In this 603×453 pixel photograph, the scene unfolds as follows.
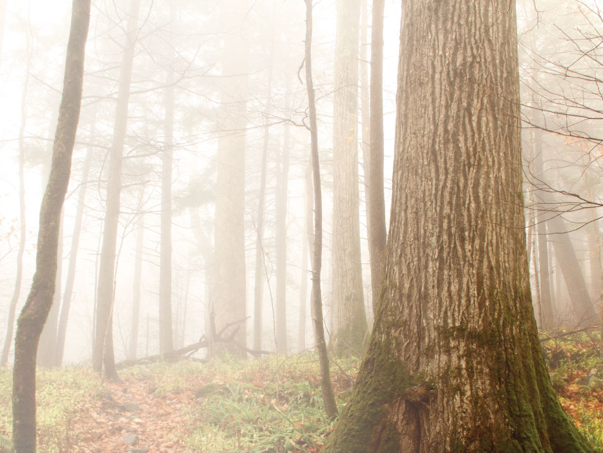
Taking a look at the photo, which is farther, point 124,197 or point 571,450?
point 124,197

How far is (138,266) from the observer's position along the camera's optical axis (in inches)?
894

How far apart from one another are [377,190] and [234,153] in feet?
28.4

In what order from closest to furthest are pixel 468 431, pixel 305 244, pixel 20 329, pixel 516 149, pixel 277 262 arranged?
pixel 468 431 → pixel 516 149 → pixel 20 329 → pixel 277 262 → pixel 305 244

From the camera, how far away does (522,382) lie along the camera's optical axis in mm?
2897

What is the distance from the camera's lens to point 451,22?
3.43m

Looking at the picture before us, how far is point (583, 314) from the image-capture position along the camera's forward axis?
8697 millimetres

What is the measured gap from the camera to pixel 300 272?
117 feet

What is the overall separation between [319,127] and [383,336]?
20.0 metres

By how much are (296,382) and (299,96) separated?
15222 mm

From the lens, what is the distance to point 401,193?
3.49 metres

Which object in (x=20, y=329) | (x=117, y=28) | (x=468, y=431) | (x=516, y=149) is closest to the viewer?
(x=468, y=431)

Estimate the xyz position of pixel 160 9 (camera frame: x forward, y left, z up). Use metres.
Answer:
(15.57, 5.03, 7.77)

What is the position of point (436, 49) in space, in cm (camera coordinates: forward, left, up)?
(344, -110, 144)

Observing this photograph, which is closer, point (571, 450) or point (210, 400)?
point (571, 450)

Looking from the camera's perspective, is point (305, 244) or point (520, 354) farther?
point (305, 244)

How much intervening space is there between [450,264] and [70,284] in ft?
50.6

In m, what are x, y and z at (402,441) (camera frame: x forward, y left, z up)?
(3.08, -0.74, -1.55)

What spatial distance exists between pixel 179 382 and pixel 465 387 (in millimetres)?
6686

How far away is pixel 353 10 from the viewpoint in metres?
9.57

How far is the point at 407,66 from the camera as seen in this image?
3.66m

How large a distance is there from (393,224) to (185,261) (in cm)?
3537

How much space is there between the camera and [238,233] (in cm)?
1264
